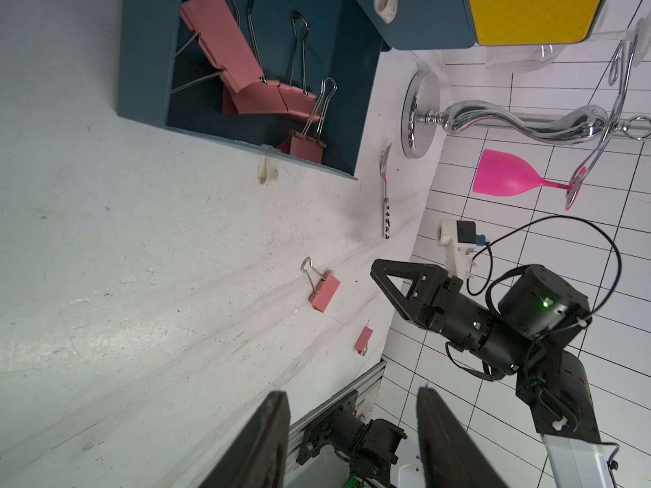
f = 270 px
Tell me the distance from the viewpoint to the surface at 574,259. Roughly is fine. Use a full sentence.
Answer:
From the viewpoint of this photo, the surface at 574,259 is 62 centimeters away.
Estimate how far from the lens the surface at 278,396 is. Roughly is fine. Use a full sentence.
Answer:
The z-distance from the camera to the surface at 278,396 is 9 centimeters.
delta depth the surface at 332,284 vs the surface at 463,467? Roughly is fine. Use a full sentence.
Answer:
The depth gap between the surface at 463,467 and the farther surface at 332,284 is 36 centimeters.
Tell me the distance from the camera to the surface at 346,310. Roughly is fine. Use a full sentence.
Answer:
Measured from the camera, the surface at 346,310 is 51 centimeters away.
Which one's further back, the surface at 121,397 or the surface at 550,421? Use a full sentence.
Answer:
Out of the surface at 121,397 and the surface at 550,421, the one further from the camera is the surface at 550,421.
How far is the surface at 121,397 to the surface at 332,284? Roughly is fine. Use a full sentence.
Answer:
The estimated distance from the surface at 332,284 to the surface at 121,397 is 26 centimeters.
